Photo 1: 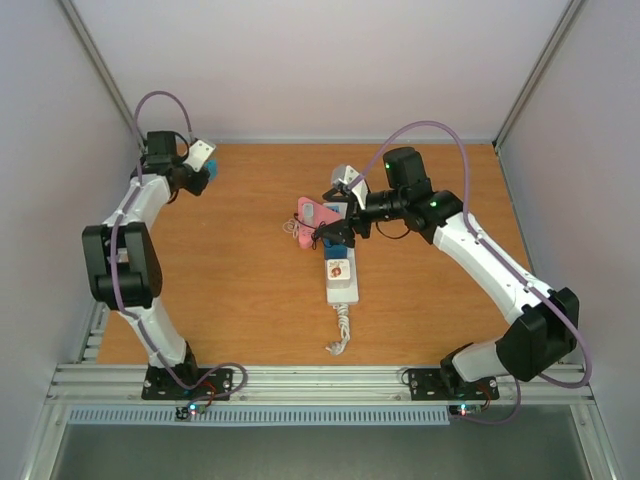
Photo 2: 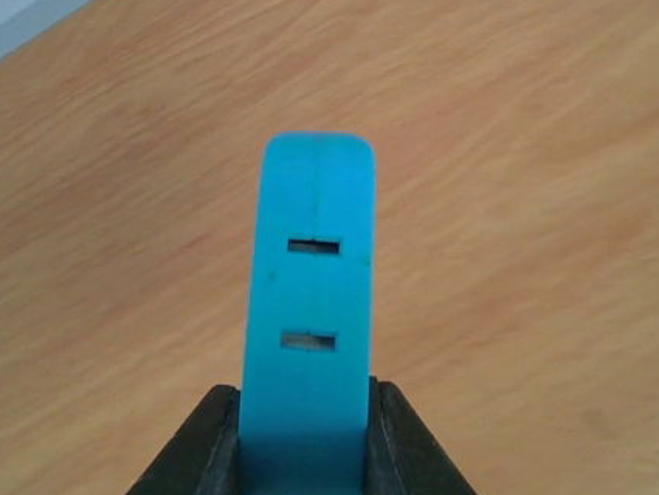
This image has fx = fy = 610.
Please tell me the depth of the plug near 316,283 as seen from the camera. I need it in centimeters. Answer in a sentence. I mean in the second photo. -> The camera sees the plug near 316,283 at a depth of 8.1 cm.
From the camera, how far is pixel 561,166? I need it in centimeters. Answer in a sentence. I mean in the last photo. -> Pixel 561,166 is at a depth of 23.4 cm.
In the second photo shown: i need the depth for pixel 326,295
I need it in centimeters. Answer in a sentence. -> The camera is separated from pixel 326,295 by 8.1 cm.
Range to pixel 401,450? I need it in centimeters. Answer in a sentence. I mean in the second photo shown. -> The range from the camera to pixel 401,450 is 7.3 cm.
